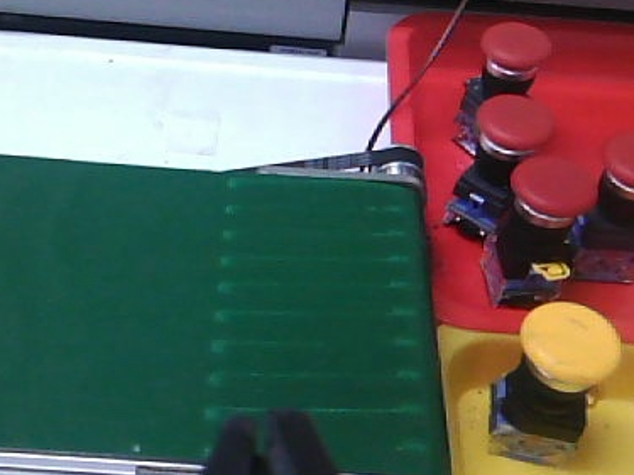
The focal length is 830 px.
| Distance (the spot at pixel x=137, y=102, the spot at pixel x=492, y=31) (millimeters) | 218 |
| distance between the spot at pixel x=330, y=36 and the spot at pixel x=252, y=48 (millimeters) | 54 |
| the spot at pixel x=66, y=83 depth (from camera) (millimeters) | 530 |
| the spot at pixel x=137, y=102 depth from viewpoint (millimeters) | 523 |
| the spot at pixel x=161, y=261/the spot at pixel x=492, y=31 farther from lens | spot at pixel x=492, y=31 |
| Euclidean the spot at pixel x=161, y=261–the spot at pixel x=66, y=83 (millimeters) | 234 |
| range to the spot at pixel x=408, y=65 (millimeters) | 518 |
